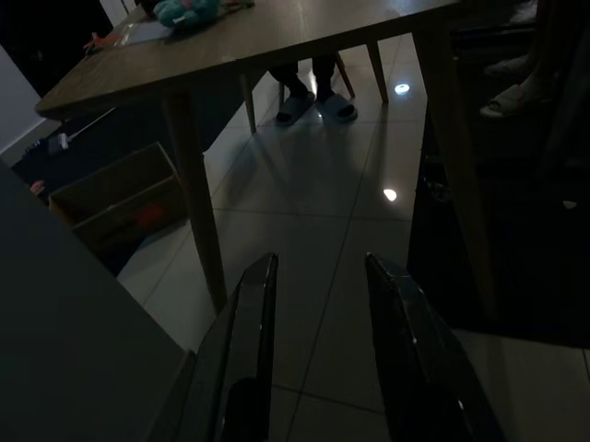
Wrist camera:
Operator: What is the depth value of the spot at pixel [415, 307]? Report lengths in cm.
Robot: Roughly 8.2 cm.
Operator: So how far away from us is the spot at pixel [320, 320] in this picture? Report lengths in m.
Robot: The camera is 0.939 m from the spot at pixel [320, 320].
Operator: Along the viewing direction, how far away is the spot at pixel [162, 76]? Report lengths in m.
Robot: Roughly 0.434 m.
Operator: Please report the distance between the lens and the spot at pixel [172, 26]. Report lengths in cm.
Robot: It's roughly 54.1 cm from the lens.
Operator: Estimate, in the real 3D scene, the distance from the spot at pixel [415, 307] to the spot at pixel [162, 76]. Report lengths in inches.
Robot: Somewhere around 17.4 in.
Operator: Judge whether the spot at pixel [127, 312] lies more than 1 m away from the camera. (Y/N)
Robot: N
